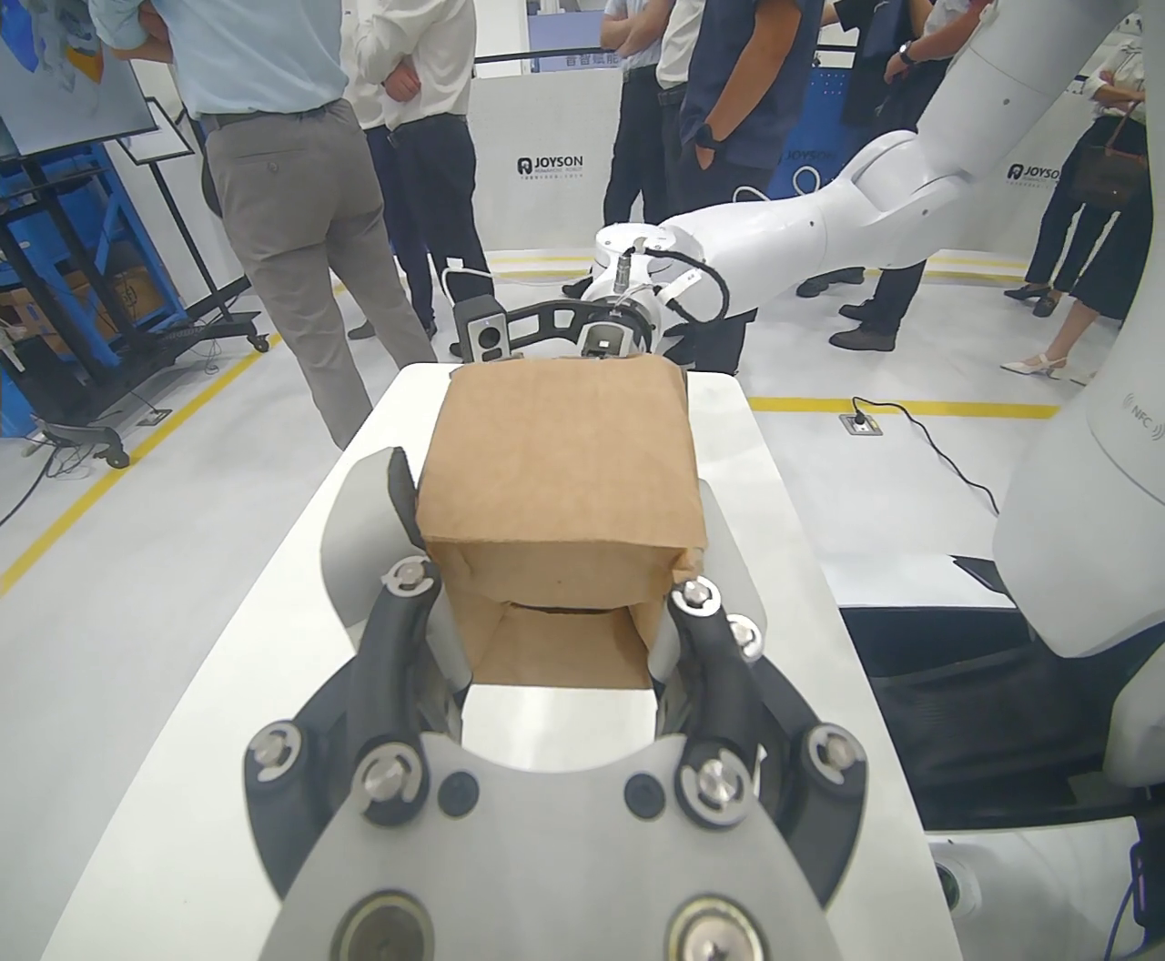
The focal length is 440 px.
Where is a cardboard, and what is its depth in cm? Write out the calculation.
Pixel: (560, 515)
Endpoints: (421, 528), (703, 519)
Size in pixels = sqrt((703 - 421)^2 + (528 - 519)^2) = 282 px
Real size: about 6.4 cm
Depth = focal length * real size / size in pixels = 440 * 6.4 / 282 = 10.0 cm
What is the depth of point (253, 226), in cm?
83.4
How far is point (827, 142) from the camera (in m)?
2.37
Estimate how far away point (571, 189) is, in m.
2.67
